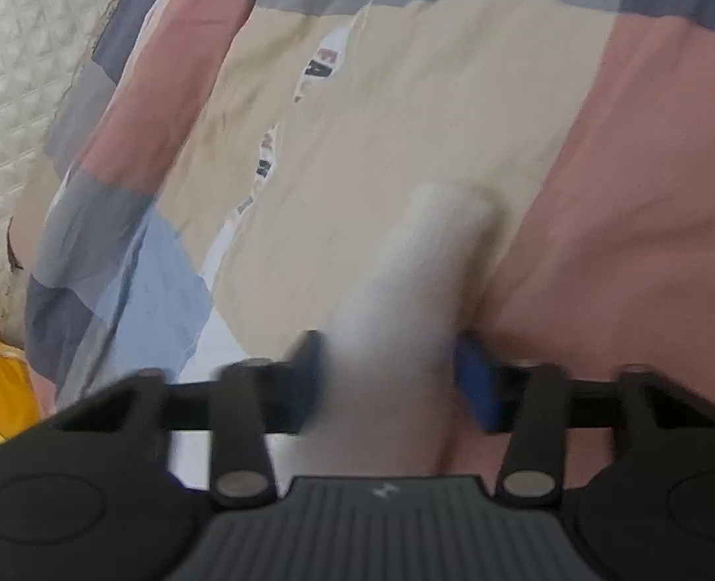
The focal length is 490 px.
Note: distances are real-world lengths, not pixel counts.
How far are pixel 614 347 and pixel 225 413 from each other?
92mm

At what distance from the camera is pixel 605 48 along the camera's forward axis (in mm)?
121

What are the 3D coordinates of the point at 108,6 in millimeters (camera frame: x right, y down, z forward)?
(-438, -461, 649)

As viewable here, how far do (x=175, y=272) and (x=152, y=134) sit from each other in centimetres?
19.6

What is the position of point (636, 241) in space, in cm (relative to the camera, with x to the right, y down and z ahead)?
(7.0, -1.1, 10.9)

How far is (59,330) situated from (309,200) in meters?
0.512

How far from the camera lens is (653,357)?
0.334ft

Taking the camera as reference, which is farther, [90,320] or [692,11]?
[90,320]

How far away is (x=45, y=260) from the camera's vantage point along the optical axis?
0.543 m

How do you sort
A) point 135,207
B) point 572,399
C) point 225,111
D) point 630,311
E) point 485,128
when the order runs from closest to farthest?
point 572,399 < point 630,311 < point 485,128 < point 225,111 < point 135,207

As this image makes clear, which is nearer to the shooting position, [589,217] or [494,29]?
[589,217]

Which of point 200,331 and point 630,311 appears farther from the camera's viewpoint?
point 200,331

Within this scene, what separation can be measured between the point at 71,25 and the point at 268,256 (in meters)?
0.726

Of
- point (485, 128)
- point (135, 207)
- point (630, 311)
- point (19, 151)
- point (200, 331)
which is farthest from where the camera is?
point (19, 151)

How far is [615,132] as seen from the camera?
0.117 metres

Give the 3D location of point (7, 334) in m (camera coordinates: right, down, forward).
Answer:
(-0.727, 0.118, 0.824)

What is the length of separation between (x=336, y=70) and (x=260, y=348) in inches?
6.08

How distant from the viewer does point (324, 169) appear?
0.767 feet

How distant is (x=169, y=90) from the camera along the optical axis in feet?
1.507

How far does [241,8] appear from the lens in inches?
16.58

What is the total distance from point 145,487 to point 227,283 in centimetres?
24.1

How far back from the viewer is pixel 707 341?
9.2cm

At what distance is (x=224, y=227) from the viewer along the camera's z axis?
1.046 feet
